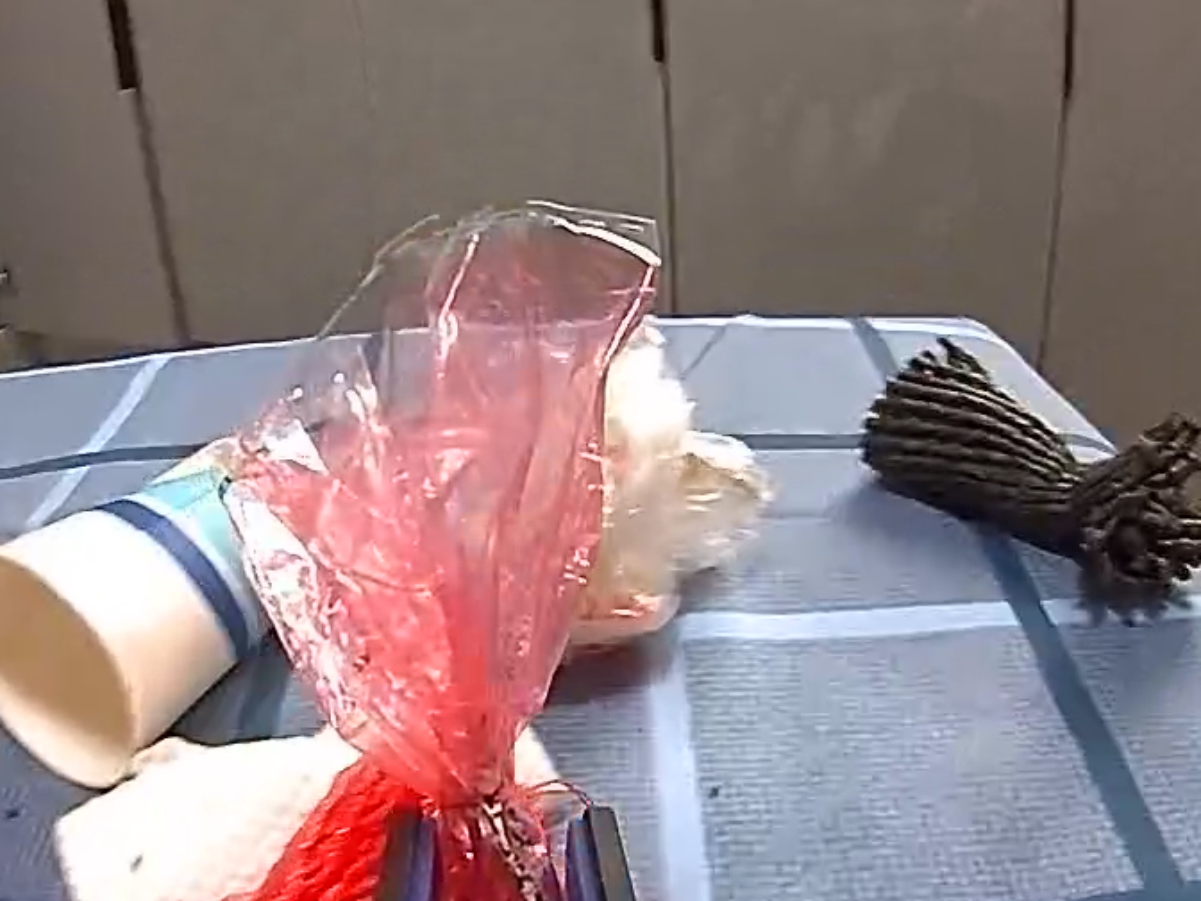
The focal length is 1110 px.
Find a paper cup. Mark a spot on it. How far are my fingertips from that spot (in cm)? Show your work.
Where the fingertips would meet: at (497, 878), depth ≈ 12.9 cm
Paper cup: at (93, 628), depth ≈ 22.9 cm
Ahead = object depth - fingertip depth = 22.9 - 12.9 = 10.0 cm
Right of the fingertips ≈ -8.6 cm
Down from the fingertips ≈ -2.5 cm
Total distance = √(ahead² + right² + down²) = √(10.0² + (-8.6)² + (-2.5)²) = 13.4 cm
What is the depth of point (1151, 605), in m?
0.28
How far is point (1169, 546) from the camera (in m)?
0.26
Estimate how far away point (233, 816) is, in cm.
22.0
